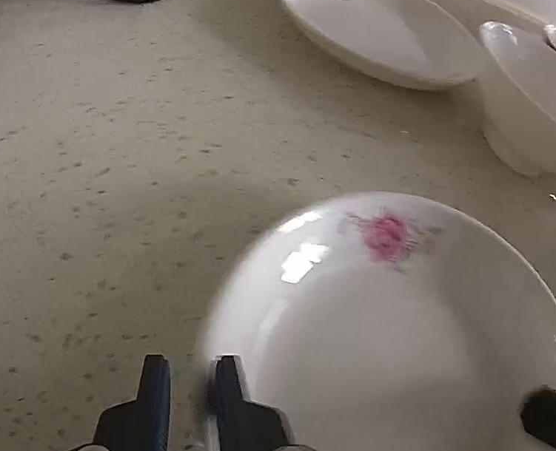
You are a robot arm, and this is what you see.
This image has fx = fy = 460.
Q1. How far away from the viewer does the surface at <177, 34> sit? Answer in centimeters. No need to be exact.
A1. 23 cm

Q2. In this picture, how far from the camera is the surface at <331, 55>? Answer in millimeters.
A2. 257 mm

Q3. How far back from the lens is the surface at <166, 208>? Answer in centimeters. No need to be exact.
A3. 17 cm

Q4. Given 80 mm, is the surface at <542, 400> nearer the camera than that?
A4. no

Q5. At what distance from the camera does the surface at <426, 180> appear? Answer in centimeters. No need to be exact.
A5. 22 cm

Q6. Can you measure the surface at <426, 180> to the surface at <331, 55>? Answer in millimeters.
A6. 97 mm

